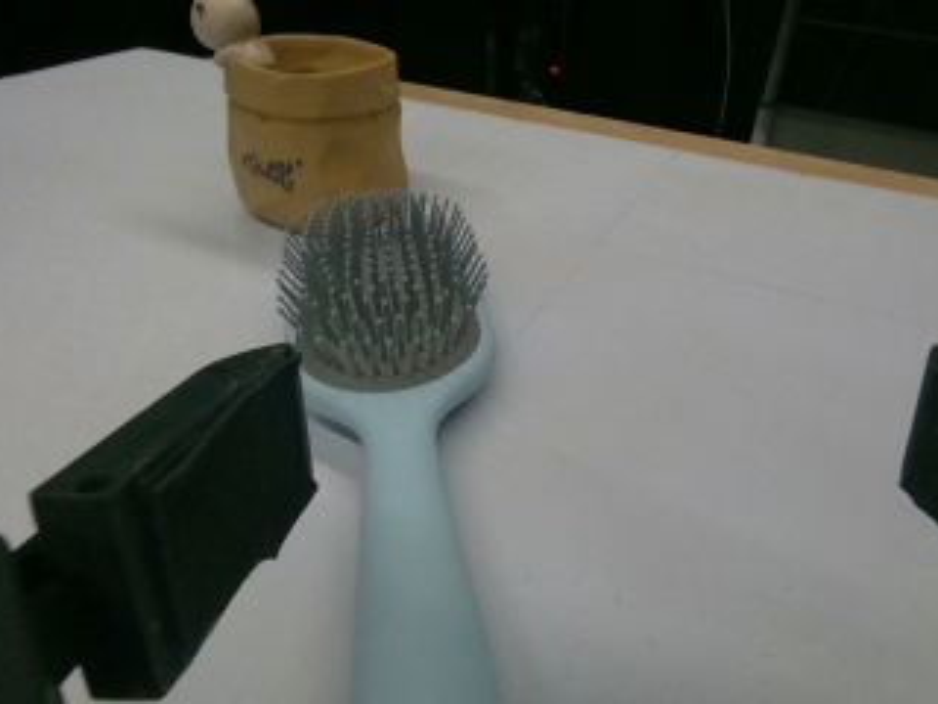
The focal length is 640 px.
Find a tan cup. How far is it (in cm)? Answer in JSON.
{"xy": [315, 145], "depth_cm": 28.1}
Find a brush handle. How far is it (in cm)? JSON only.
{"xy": [423, 664], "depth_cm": 13.2}
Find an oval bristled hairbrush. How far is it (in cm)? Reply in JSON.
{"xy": [382, 265], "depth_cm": 21.0}
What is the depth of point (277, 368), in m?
0.082
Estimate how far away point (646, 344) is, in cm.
25.0
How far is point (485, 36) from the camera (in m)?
1.591
